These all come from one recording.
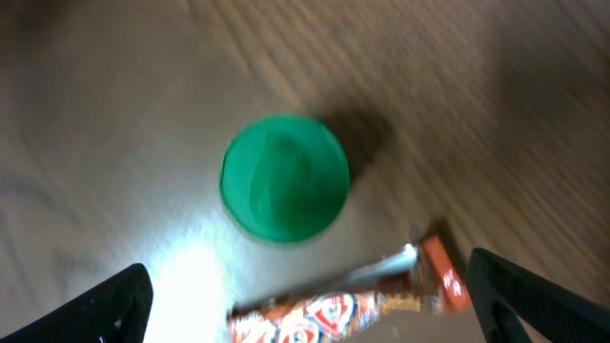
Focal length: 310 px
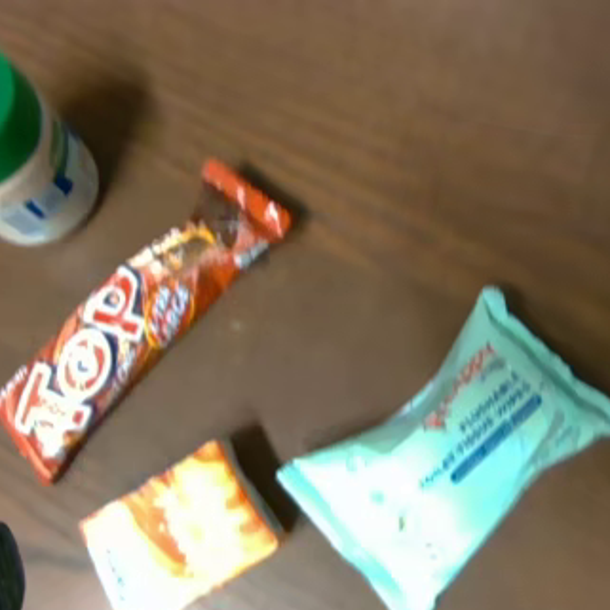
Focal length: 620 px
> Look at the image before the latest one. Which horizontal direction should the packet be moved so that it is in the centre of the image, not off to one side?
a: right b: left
b
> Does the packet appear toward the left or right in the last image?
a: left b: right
b
